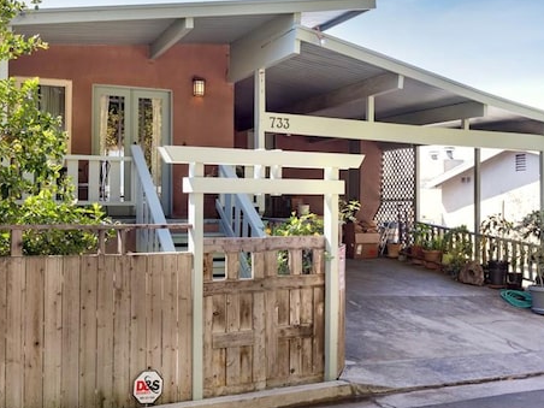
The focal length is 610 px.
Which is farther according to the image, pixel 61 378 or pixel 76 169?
pixel 76 169

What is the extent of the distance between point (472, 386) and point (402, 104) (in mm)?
6515

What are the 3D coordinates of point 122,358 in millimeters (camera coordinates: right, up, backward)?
(-1133, -1164, -4581)

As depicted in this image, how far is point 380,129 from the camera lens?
9.23 m

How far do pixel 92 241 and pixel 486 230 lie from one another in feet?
28.3

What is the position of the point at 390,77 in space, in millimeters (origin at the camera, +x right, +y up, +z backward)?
(1728, 1846, -8959)

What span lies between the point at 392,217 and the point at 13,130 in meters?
12.4

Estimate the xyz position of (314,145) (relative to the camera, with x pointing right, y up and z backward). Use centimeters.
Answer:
(106, 146, -1516)

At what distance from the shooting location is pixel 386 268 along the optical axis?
11.9m

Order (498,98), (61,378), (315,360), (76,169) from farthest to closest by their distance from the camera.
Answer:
(498,98) > (76,169) > (315,360) > (61,378)

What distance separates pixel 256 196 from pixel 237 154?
323 centimetres

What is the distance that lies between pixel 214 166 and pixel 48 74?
2.83 m

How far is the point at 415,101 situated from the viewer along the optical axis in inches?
431

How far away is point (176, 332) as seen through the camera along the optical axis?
15.7 feet

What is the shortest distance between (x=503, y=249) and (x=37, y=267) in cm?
894

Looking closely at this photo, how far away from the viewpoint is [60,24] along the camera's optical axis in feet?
22.4

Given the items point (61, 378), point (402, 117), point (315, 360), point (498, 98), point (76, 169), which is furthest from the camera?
point (402, 117)

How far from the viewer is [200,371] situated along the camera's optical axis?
16.0ft

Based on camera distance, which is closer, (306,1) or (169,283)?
(169,283)

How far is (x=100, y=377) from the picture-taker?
4.49m

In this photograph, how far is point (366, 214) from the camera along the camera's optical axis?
51.8 feet

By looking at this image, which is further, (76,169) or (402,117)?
(402,117)

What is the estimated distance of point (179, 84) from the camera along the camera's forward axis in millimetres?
8894
